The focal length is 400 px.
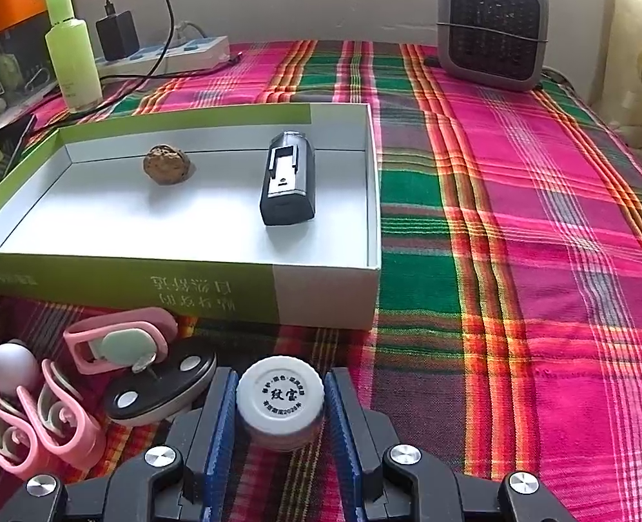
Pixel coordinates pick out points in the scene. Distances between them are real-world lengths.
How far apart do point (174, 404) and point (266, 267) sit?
57mm

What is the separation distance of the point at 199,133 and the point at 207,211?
7.5 centimetres

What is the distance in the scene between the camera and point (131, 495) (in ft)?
0.19

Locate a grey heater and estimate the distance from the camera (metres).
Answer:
[493,29], 0.323 metres

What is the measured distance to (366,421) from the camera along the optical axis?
0.09 meters

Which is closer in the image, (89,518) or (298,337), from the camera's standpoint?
(89,518)

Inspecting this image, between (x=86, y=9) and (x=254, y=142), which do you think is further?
(x=86, y=9)

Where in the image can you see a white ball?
(11, 364)

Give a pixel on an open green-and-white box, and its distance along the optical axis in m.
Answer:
(151, 287), 0.152 m

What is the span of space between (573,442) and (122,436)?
0.17m

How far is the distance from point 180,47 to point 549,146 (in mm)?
437

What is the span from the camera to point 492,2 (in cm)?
30.5

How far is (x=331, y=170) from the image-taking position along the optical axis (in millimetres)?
240

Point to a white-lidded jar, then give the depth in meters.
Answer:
[280,397], 0.110 meters

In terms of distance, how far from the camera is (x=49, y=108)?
0.41 meters

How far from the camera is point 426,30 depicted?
1.753 ft

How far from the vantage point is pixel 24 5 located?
0.39 metres

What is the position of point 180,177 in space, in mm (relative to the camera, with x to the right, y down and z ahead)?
(-87, -53, 234)

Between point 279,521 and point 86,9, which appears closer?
point 279,521

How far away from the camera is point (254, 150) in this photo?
0.26 m

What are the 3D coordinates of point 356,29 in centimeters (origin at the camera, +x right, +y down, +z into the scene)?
(6.4, -36.5, 55.0)

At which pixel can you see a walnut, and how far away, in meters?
(169,162), 0.224 meters
